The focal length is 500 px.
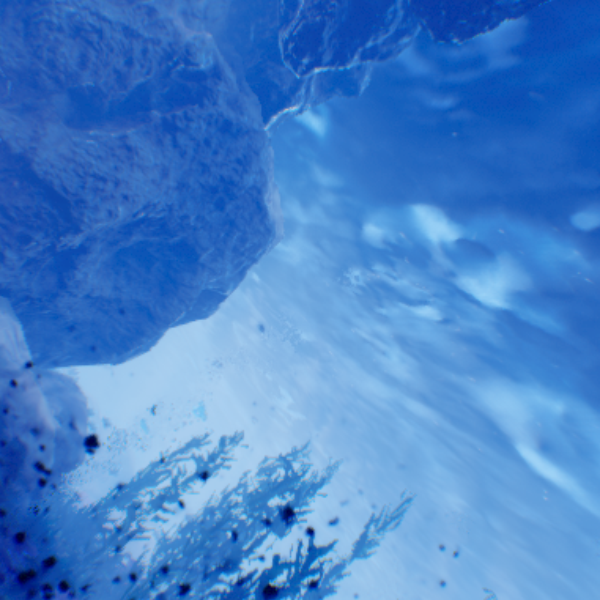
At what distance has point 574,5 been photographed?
26.4 ft

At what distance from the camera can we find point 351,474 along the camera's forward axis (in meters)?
30.8

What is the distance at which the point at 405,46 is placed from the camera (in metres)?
9.75

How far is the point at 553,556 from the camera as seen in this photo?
56.9 ft

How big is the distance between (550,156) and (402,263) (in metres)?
6.06

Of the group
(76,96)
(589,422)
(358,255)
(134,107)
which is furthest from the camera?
(358,255)

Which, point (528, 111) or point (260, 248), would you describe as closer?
point (528, 111)

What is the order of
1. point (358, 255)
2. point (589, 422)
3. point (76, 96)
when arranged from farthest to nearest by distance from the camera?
point (358, 255) > point (589, 422) > point (76, 96)

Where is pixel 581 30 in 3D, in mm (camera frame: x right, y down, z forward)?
(4536, -4333, 8137)

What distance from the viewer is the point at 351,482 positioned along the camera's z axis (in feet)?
104

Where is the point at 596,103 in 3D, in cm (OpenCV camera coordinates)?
(501, -333, 855)

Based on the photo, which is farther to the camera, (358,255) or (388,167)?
(358,255)

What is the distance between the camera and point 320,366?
25.2m

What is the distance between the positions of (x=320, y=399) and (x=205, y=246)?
17.7m

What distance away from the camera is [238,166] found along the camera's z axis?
11.1m

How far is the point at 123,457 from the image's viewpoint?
113 feet

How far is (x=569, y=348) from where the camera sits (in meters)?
11.9

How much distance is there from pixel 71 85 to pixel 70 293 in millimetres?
4134

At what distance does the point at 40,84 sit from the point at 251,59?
4472 millimetres

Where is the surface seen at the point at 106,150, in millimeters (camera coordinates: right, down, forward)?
(-3556, -2746, 9257)

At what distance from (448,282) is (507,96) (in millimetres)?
5520

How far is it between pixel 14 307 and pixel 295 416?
83.3 ft

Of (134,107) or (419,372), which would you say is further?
(419,372)
